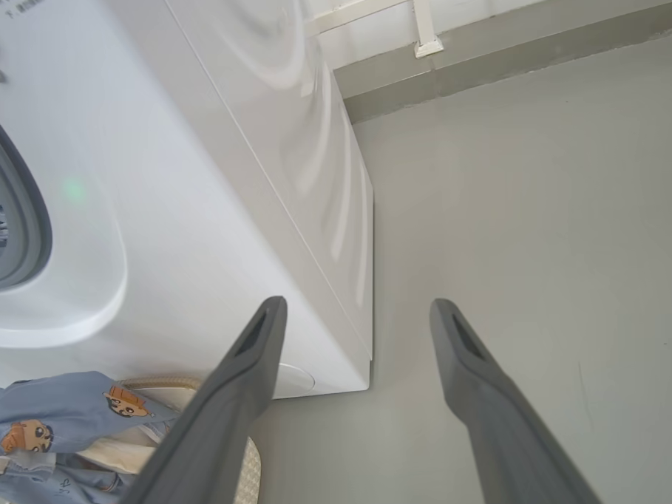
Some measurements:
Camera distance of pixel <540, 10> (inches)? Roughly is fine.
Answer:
About 32 in
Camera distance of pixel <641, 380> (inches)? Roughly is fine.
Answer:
About 13 in
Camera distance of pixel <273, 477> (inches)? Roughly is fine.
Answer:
About 16 in
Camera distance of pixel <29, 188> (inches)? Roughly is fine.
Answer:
About 10 in
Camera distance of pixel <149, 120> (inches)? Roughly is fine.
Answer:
About 8 in
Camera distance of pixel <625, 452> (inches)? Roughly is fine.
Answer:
About 12 in
